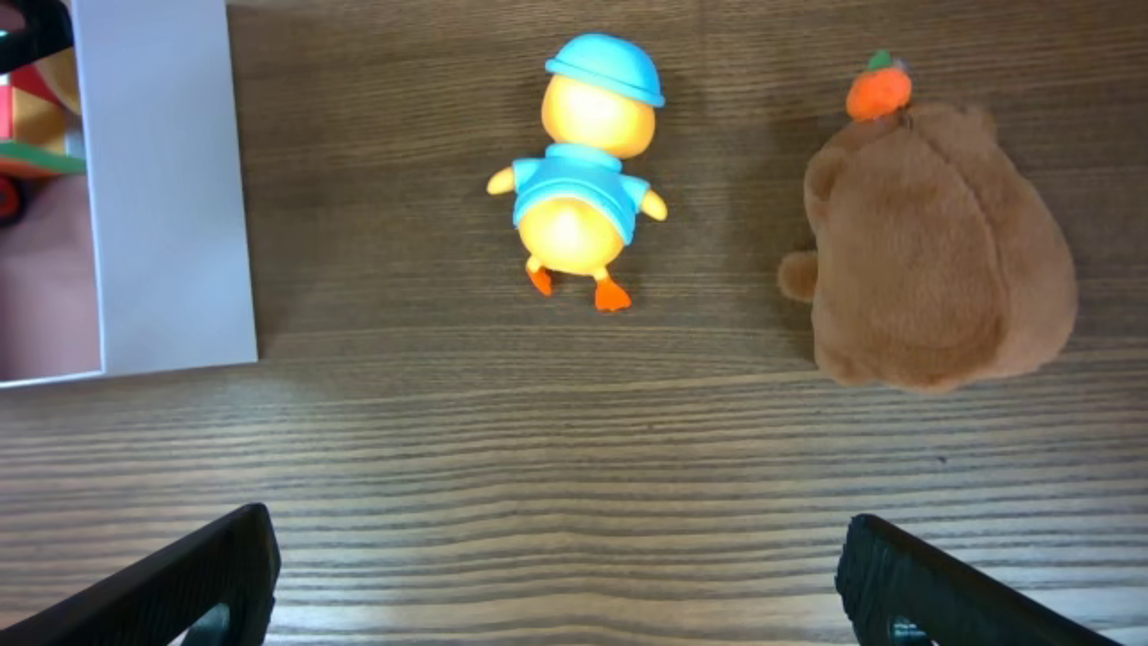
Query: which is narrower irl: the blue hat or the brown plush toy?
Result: the blue hat
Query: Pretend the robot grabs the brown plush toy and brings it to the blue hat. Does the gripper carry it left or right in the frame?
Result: left
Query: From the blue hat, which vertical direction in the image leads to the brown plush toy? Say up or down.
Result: down
